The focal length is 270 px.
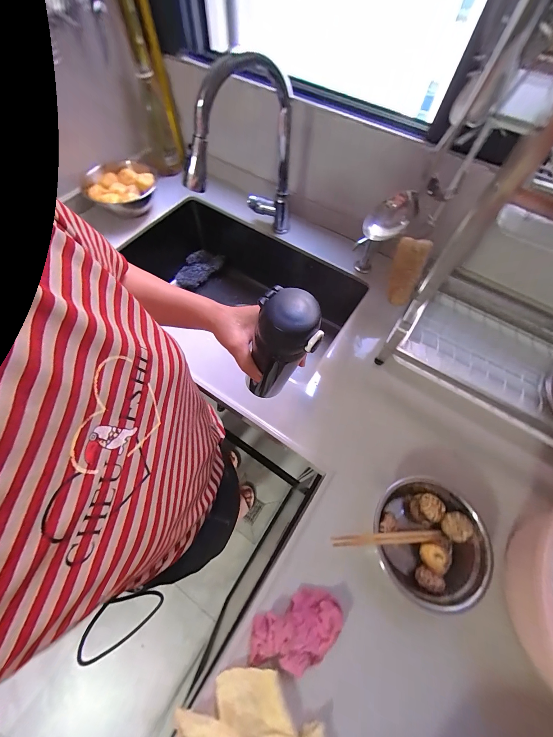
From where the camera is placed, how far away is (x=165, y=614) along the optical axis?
1009mm

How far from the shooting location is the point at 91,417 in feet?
0.67

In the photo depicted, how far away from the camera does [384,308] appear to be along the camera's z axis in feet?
2.12

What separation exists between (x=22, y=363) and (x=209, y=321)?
20.3 cm

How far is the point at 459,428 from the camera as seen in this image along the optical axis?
0.53m

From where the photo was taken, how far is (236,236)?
2.812ft

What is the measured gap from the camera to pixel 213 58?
0.67 meters

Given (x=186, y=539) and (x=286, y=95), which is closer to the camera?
(x=186, y=539)

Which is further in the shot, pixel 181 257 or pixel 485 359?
pixel 181 257

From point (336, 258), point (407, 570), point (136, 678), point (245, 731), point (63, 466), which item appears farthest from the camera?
point (136, 678)

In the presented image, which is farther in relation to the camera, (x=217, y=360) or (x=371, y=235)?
(x=217, y=360)

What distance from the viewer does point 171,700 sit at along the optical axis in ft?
2.91

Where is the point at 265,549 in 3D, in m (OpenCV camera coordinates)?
(-0.042, 0.698, 1.058)

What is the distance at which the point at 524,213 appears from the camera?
0.36 meters

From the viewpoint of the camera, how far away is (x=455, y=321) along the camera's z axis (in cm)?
63.6

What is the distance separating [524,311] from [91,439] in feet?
2.70

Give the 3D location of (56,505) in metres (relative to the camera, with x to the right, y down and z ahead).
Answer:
(-0.147, 0.092, 0.184)

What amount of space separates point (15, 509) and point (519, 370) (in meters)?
0.78

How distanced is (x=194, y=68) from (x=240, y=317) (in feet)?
2.54

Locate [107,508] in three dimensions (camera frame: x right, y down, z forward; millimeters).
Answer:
(-132, 110, 215)

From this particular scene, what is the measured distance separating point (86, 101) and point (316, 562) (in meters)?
1.15

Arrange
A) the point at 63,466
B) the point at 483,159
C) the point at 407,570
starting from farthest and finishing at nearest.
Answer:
1. the point at 483,159
2. the point at 407,570
3. the point at 63,466

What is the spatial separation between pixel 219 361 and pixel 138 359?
0.38m
